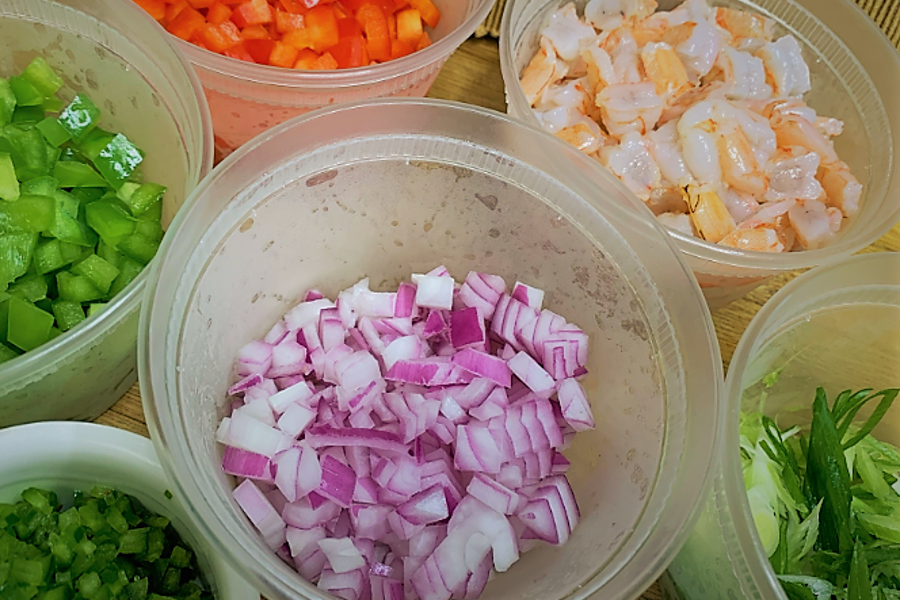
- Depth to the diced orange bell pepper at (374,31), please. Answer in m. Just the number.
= 0.265
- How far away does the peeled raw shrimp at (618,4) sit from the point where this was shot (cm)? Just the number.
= 27.9
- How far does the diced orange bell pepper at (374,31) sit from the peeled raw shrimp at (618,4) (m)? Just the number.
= 0.068
